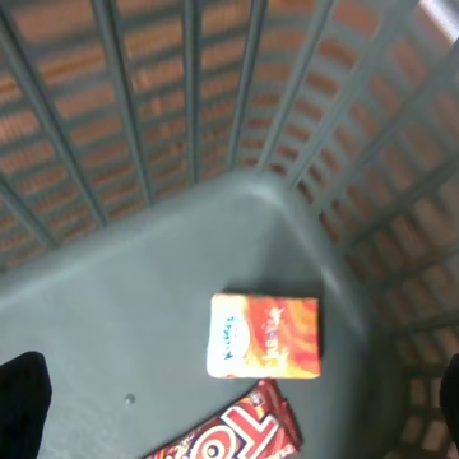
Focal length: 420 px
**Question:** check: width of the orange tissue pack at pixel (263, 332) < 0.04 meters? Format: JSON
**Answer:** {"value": false}

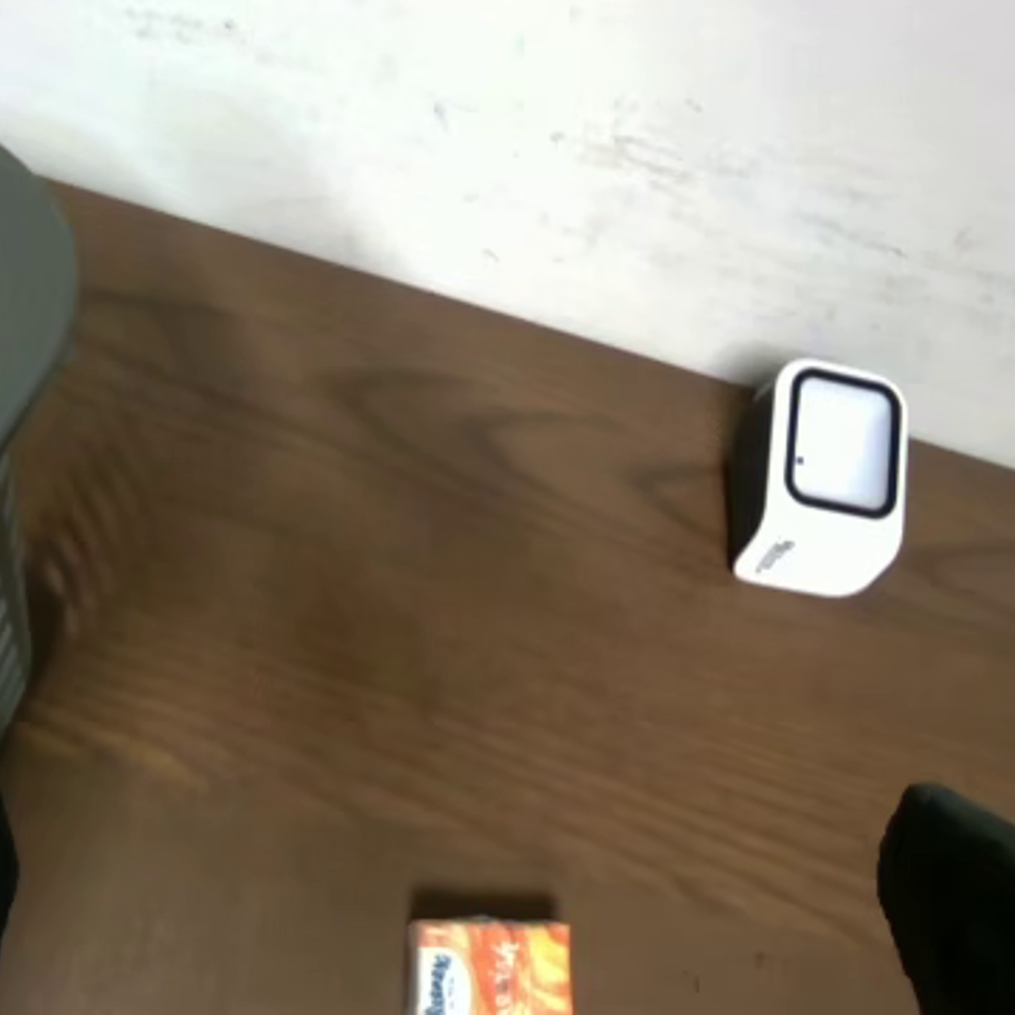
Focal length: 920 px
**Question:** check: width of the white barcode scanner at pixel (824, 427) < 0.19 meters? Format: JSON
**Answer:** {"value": true}

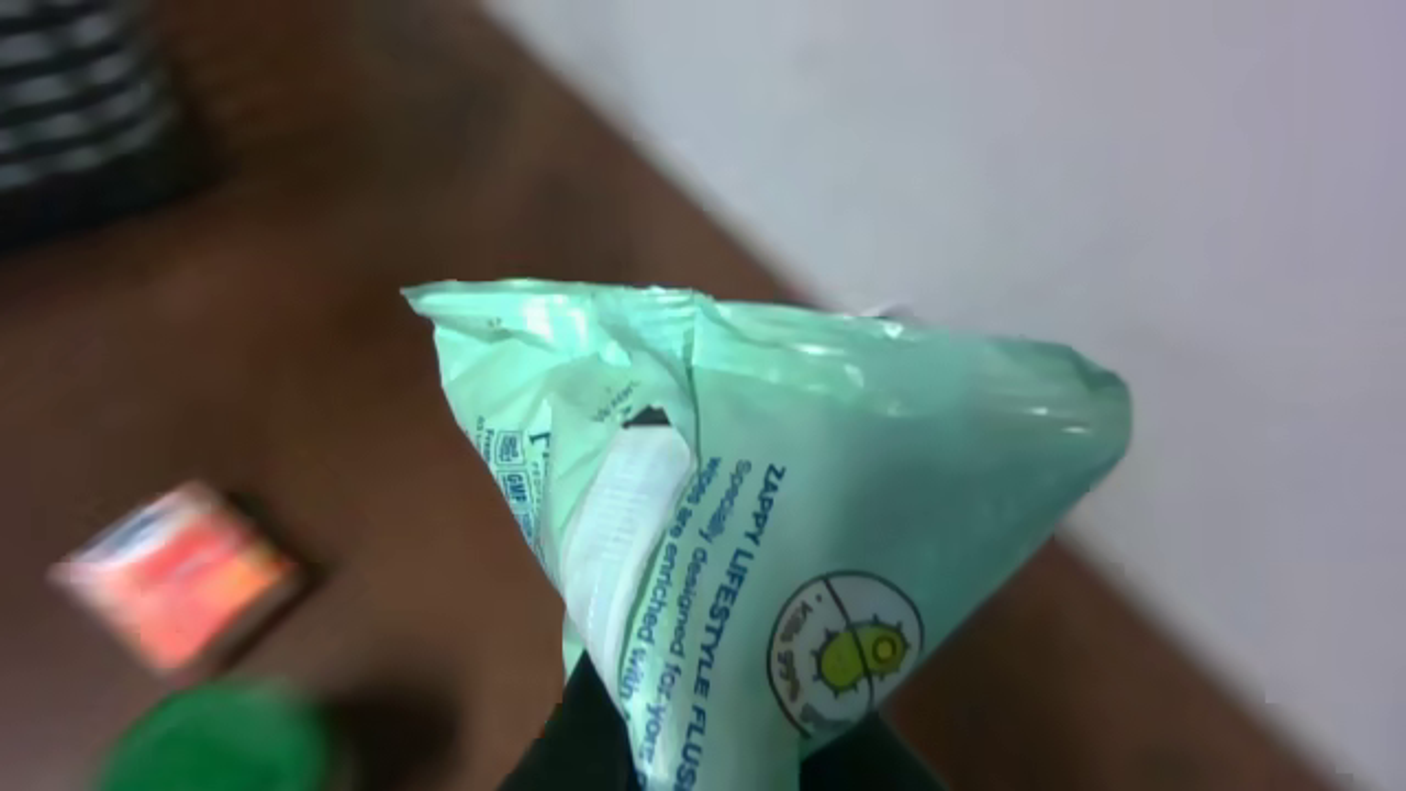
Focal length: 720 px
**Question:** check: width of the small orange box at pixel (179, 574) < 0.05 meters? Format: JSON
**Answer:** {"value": false}

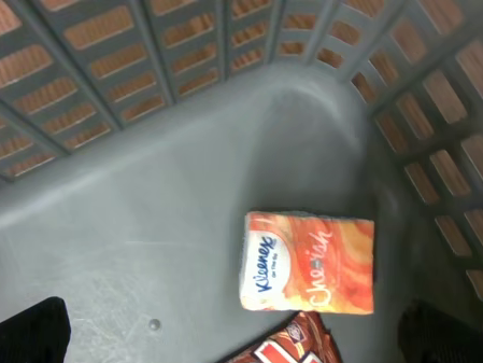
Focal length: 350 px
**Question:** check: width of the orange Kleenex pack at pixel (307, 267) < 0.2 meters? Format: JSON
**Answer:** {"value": true}

